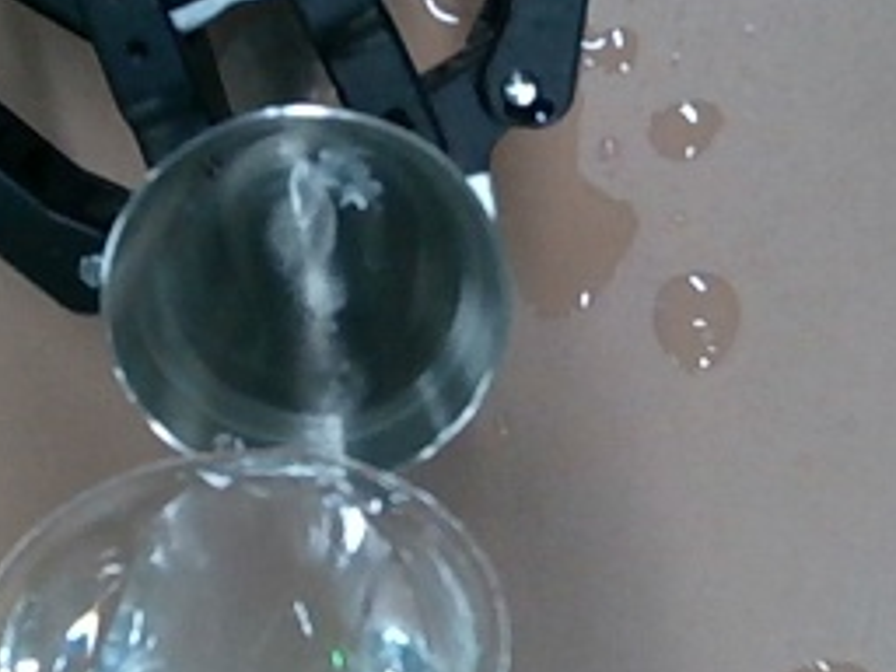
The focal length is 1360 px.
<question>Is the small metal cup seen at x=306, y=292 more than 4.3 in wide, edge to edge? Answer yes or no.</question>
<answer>no</answer>
